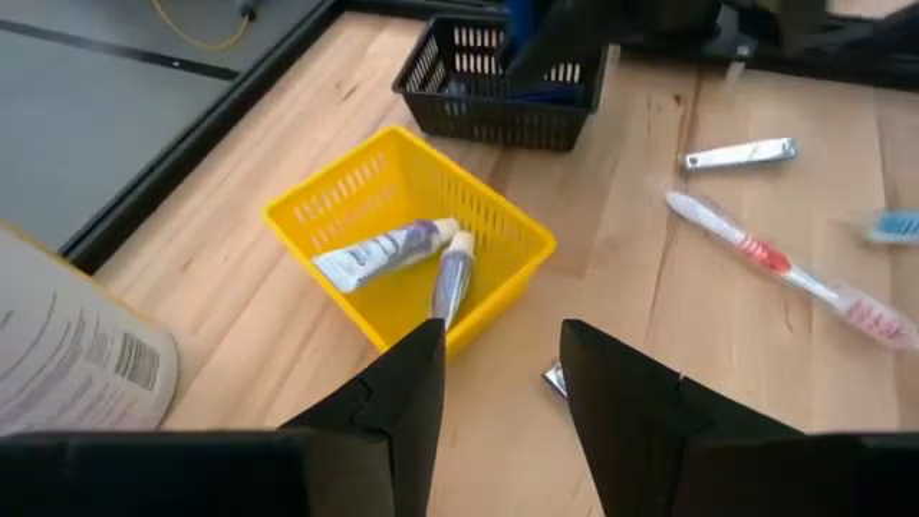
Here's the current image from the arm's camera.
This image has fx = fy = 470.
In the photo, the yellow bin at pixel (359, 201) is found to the left of the gripper.
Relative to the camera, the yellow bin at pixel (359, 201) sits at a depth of 33.2 cm.
